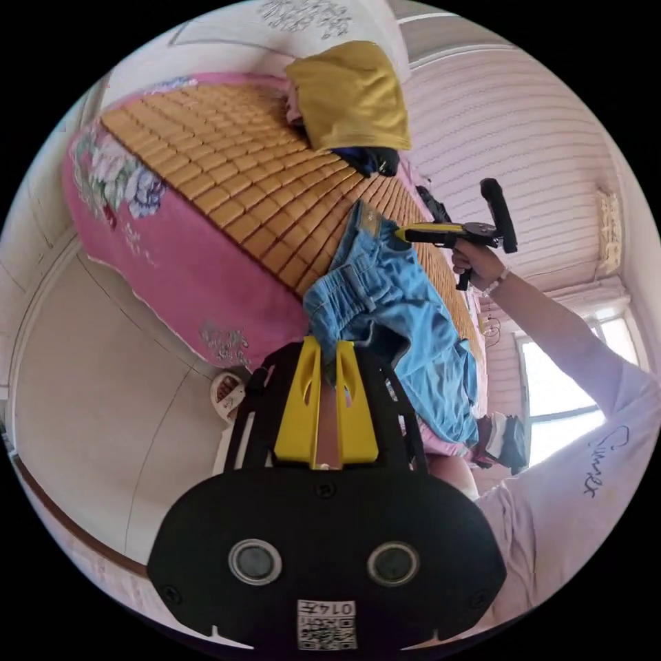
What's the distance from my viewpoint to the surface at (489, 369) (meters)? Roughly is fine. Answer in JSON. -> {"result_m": 2.26}
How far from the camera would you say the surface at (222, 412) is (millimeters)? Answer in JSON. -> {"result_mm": 676}
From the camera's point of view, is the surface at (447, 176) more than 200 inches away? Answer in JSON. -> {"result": false}
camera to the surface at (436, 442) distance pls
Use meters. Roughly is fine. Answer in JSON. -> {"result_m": 0.61}
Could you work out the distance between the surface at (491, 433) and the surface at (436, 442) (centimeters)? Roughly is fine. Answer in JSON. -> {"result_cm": 78}
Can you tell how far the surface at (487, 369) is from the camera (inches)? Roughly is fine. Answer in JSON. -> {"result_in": 90}
